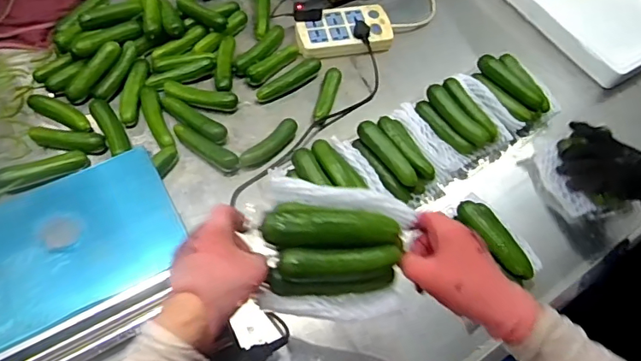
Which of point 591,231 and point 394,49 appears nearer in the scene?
point 591,231

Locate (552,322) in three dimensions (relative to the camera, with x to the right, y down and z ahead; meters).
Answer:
(0.207, 0.126, 0.437)

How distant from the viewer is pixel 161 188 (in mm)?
597

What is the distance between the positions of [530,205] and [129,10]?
0.785 meters

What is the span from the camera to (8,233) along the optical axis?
0.553 m

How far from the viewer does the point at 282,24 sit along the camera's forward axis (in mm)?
960

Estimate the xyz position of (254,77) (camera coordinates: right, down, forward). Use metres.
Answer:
(-0.119, -0.185, 0.881)

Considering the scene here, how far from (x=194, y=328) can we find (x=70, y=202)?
289 millimetres

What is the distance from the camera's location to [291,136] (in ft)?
2.720

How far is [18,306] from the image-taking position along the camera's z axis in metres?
0.517

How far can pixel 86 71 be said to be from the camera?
820 mm

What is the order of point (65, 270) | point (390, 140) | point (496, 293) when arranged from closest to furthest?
point (496, 293)
point (65, 270)
point (390, 140)

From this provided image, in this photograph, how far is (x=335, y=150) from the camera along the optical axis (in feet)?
2.549

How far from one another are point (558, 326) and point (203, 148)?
57.0cm

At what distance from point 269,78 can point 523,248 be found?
20.19 inches

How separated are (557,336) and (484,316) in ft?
0.207

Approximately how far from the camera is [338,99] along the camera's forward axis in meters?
0.889

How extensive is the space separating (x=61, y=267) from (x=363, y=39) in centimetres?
62.9

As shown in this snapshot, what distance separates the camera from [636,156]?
725 millimetres

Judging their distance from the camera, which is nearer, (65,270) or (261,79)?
(65,270)

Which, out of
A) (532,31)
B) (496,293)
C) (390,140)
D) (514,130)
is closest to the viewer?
(496,293)

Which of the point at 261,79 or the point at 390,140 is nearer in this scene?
the point at 390,140

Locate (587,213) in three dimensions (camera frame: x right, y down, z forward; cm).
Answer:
(43.2, 5.3, 79.1)
